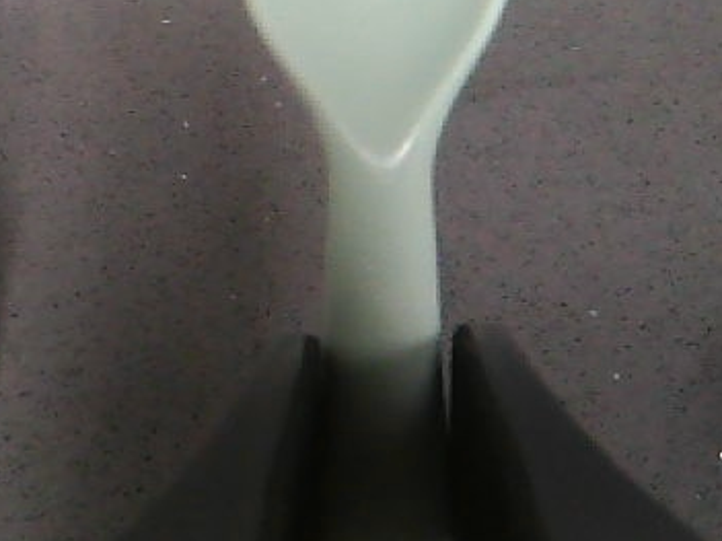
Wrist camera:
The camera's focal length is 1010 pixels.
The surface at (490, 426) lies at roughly 3.7 in from the camera.
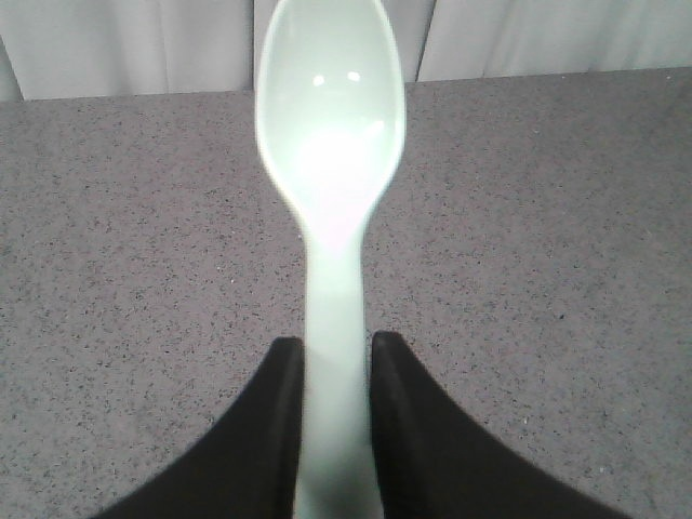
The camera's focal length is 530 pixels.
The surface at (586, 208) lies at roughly 23.7 in from the camera.
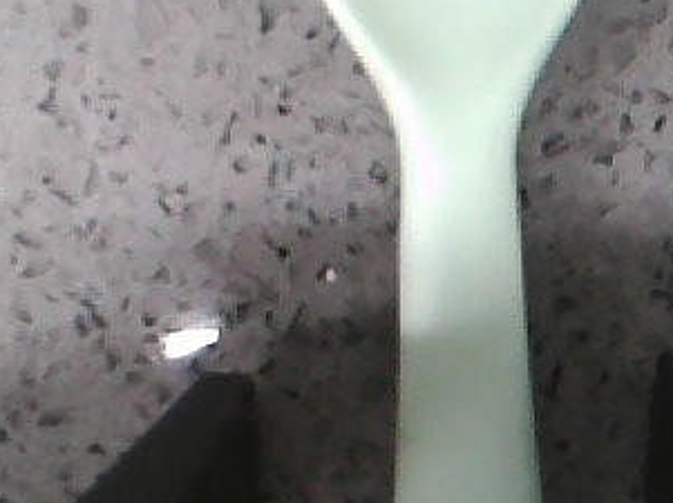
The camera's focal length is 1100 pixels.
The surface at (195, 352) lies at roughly 5.4 in from the camera.
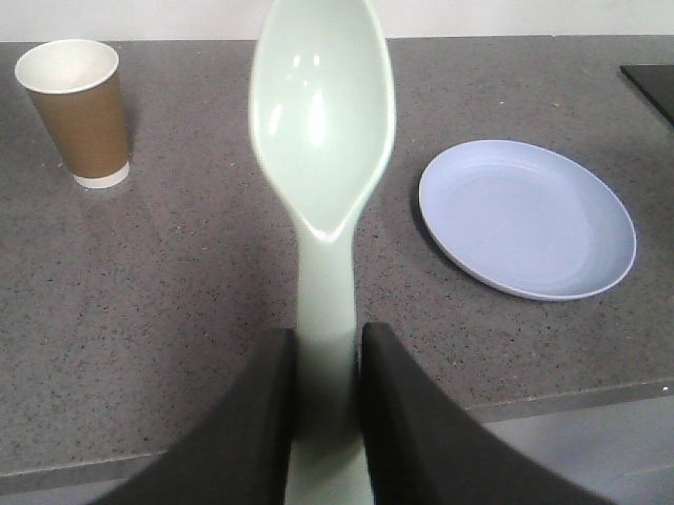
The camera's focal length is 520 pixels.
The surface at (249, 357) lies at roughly 17.7 in from the camera.
